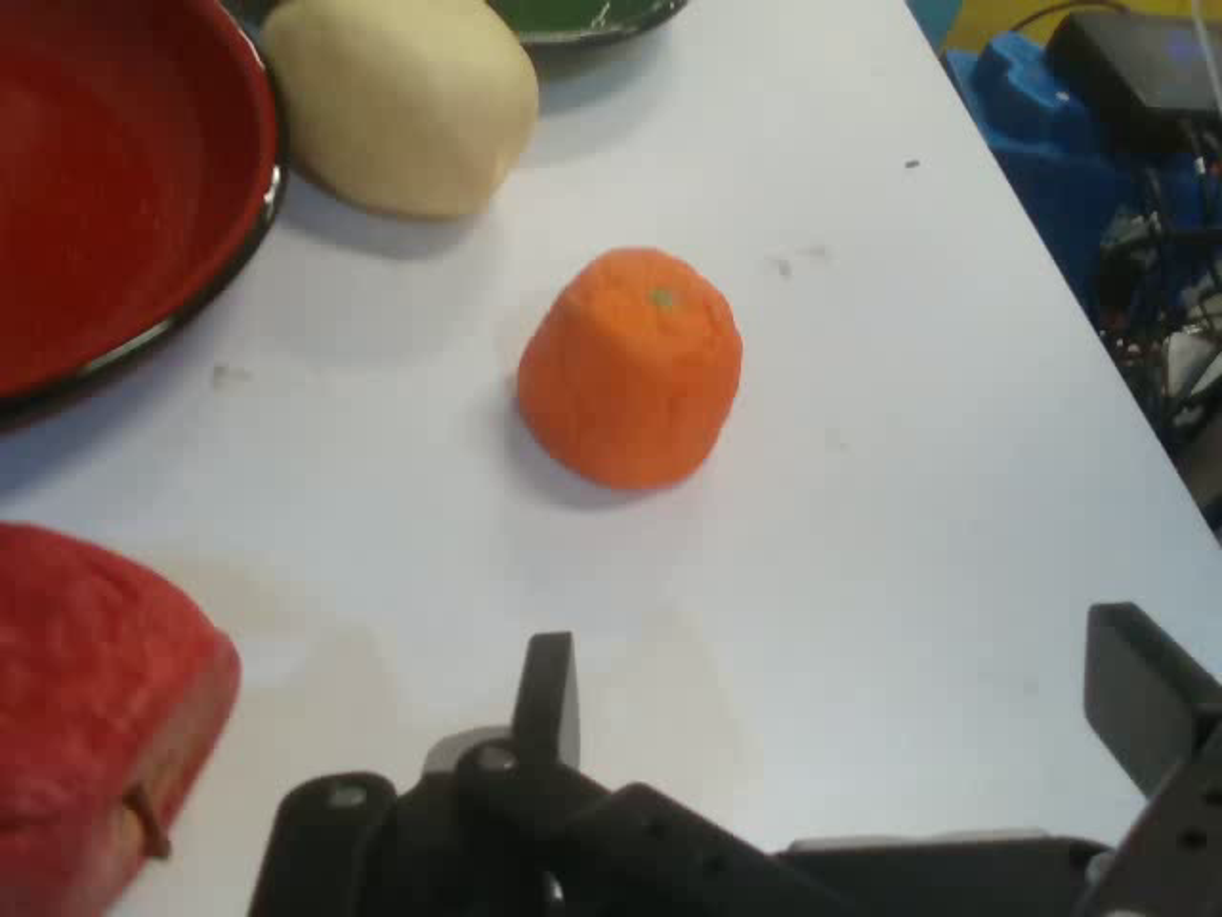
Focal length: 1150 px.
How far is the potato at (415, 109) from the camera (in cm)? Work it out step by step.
Real size ~ 7.9 cm
Opposite edges: (283, 109), (537, 109)
Apparent size = 537 - 283 = 254 px
Depth = focal length * real size / apparent size = 1150 * 7.9 / 254 = 35.8 cm
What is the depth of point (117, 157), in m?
0.363
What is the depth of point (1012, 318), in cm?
44.3
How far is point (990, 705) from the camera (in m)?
0.328
